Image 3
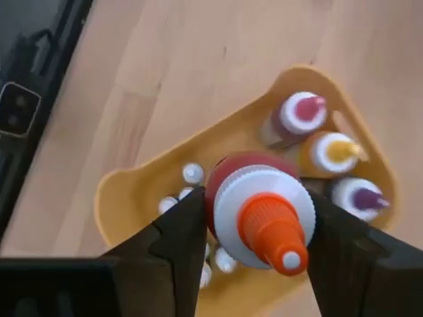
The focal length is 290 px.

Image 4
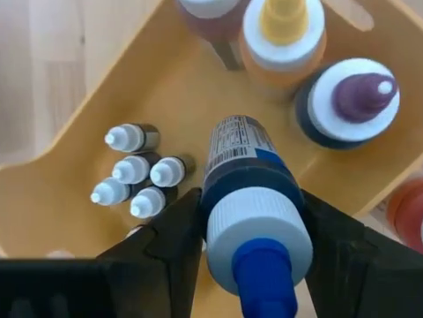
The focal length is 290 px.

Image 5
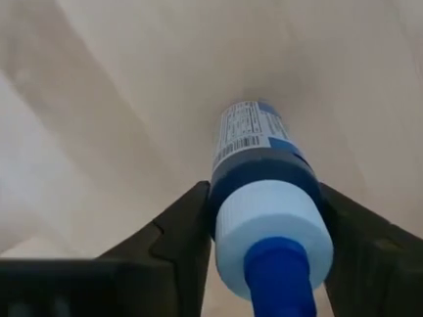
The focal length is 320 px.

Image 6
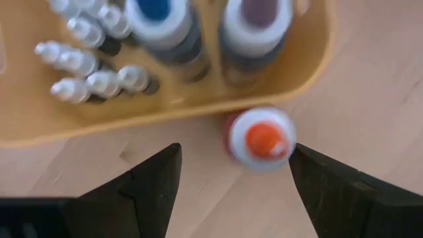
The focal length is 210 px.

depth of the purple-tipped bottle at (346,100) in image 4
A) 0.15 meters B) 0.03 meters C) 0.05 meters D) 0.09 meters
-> D
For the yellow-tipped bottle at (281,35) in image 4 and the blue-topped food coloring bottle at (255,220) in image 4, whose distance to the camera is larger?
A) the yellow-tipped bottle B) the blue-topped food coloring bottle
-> A
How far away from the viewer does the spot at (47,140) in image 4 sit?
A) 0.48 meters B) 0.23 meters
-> B
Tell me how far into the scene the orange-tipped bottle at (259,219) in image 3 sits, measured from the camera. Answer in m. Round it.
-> 0.07 meters.
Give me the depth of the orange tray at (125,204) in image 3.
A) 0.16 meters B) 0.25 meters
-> B
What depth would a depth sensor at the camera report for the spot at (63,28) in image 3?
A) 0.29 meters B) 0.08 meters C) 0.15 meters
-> A
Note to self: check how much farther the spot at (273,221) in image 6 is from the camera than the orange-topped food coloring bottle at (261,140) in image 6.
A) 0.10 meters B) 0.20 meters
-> A
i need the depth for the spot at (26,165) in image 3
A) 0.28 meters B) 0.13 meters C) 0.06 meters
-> A
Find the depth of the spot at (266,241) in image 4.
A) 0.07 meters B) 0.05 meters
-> A
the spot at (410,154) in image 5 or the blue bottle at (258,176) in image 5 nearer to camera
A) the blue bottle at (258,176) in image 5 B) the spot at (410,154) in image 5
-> A
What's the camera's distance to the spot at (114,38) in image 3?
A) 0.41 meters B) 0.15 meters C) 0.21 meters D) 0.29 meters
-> D
